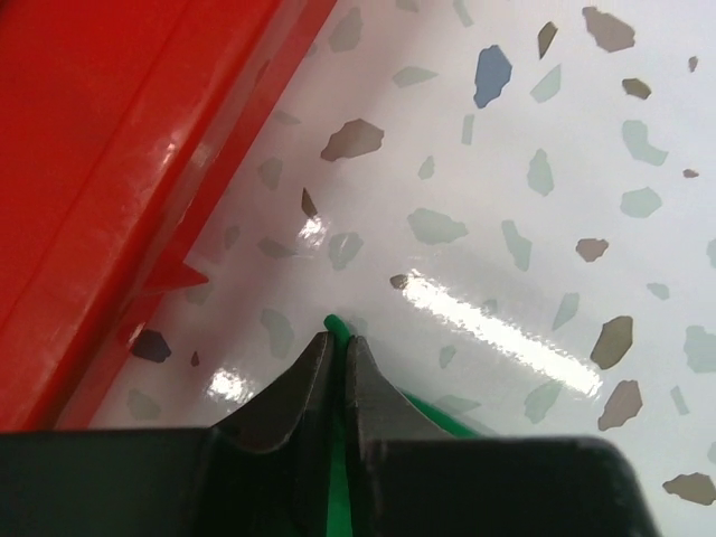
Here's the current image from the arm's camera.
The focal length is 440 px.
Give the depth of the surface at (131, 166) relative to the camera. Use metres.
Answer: About 0.075 m
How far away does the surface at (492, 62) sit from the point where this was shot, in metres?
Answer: About 0.151 m
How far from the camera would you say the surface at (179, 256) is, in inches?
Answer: About 5.6 in
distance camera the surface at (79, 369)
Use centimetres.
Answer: About 8.2 cm
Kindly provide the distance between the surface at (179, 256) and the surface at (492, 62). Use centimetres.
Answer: About 12.6 cm
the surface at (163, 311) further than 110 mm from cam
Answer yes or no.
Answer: Yes
